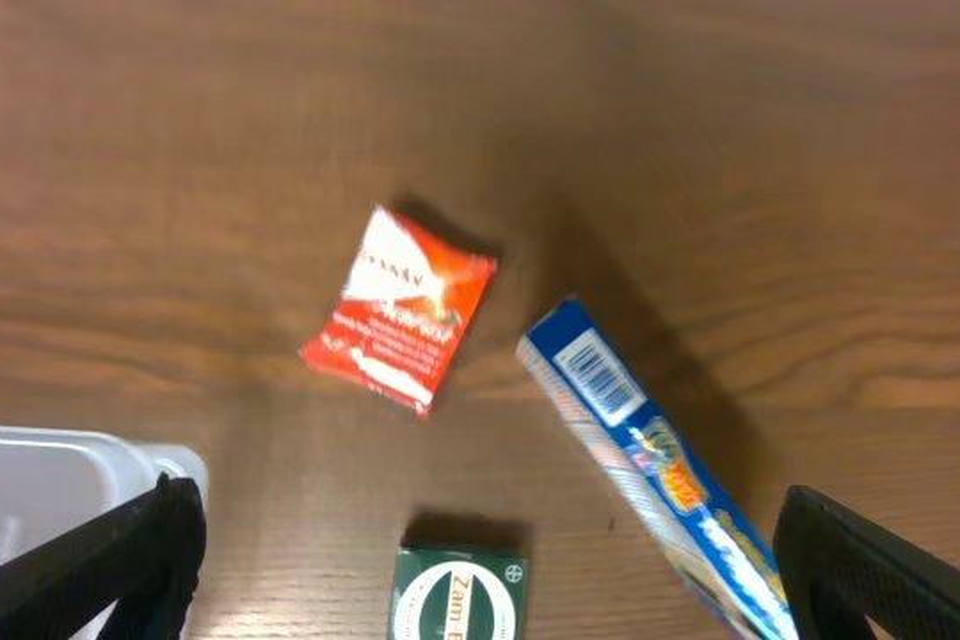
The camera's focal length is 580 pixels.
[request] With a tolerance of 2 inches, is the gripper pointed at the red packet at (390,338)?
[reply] Nope
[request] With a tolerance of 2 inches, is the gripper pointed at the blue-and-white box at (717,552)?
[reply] Nope
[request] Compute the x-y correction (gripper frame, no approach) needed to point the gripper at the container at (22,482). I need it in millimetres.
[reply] Left 239 millimetres and down 126 millimetres
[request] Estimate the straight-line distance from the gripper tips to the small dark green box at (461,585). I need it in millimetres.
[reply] 200 millimetres
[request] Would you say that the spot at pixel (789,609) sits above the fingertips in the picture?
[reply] Nope
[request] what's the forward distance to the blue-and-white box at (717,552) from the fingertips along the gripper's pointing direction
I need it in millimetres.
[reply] 83 millimetres
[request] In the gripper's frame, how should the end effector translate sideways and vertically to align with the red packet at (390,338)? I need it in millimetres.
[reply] Left 49 millimetres and down 55 millimetres
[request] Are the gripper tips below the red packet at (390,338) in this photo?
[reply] Yep
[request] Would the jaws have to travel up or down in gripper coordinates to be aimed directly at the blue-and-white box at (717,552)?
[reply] Down
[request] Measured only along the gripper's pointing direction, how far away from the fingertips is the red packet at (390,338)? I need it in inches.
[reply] 7.0 inches
